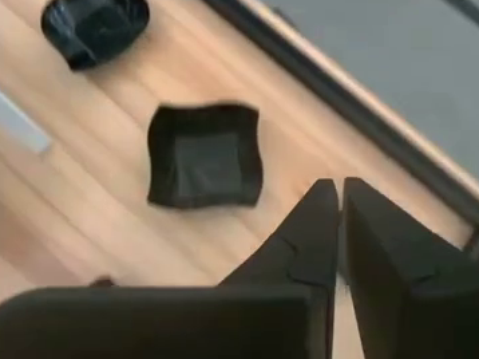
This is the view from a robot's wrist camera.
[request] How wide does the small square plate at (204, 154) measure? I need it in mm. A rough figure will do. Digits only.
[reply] 91
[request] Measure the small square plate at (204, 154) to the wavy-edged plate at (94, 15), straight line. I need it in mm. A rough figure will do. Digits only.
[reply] 162
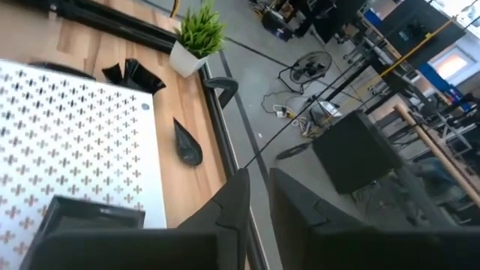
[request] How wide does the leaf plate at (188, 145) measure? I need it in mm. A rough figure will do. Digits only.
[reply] 37
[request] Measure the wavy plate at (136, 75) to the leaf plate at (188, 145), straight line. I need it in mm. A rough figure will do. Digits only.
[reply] 173
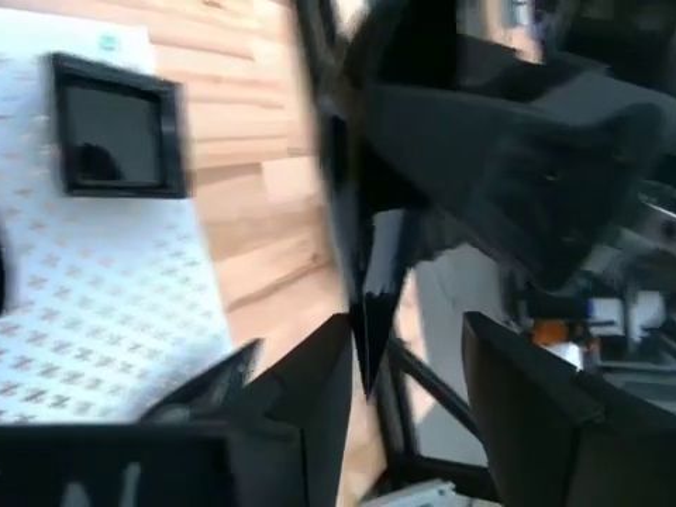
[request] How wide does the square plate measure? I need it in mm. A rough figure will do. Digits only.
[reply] 62
